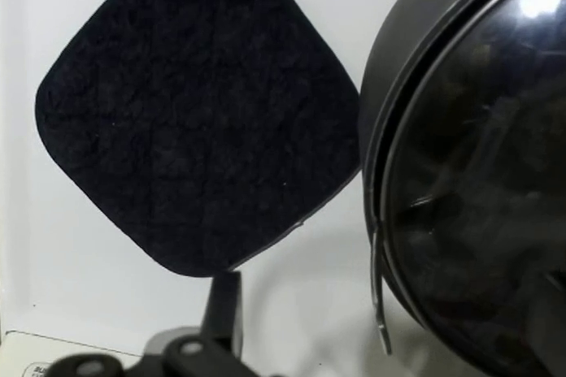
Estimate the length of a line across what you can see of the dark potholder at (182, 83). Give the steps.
Real size ≈ 15.6 cm
Edges: (105, 2), (307, 215)
Apparent size = √((307 − 105)² + (215 − 2)²) = 294 px
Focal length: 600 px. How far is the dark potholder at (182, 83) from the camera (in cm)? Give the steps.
Distance = focal length × real size ÷ apparent size = 600 × 15.6 ÷ 294 = 31.8 cm
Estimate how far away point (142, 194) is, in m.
0.351
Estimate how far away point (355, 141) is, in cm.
32.5
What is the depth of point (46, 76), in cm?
32.3
